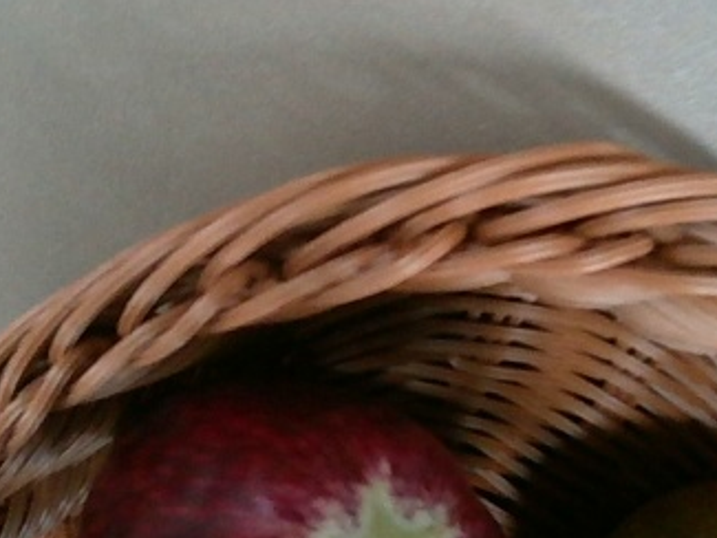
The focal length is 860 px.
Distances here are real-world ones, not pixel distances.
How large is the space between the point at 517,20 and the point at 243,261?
0.08 m

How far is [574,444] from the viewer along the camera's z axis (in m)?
0.19

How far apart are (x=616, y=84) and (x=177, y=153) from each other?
9.0cm

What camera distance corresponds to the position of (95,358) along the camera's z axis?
0.399 ft

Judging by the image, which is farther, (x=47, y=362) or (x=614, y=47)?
(x=614, y=47)

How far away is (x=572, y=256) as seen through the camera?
0.12 metres

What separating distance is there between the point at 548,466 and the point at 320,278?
10.1 centimetres

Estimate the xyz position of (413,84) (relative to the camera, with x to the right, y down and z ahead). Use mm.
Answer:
(11, -37, 171)

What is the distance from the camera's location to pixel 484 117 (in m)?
0.17

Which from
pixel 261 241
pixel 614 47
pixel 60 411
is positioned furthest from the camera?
pixel 614 47

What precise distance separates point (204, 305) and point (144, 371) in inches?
0.73

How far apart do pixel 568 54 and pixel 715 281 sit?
0.07 meters

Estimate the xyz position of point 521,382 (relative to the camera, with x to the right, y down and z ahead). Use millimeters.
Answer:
(35, 24, 181)

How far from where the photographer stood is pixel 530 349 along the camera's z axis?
176 mm

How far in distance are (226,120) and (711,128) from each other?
0.10m

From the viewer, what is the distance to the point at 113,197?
7.22 inches

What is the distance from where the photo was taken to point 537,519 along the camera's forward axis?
0.641ft

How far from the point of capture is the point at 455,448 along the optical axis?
19.1cm

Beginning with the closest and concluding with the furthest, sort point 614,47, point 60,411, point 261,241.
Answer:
point 261,241 → point 60,411 → point 614,47

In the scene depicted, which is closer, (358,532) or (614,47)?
(358,532)

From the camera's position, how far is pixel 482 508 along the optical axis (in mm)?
151

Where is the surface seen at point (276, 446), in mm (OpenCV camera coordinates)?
(-13, 29, 137)

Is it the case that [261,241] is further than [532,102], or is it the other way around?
[532,102]
